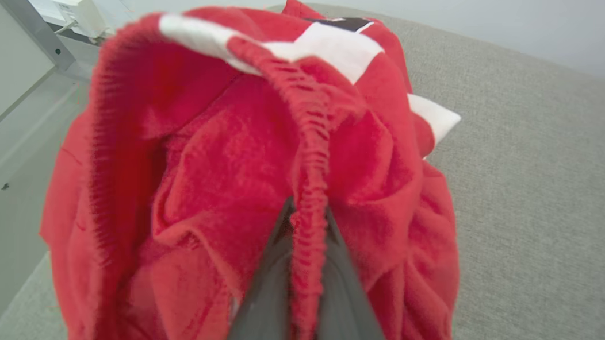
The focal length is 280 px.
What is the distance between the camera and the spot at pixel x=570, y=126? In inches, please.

8.3

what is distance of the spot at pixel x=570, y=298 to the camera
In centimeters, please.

14.0

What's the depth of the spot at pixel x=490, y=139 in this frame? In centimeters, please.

20.0

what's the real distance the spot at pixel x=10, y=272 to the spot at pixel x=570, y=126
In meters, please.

0.850

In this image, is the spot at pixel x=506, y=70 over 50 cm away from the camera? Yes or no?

No

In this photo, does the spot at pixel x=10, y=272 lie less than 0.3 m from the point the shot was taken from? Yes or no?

No

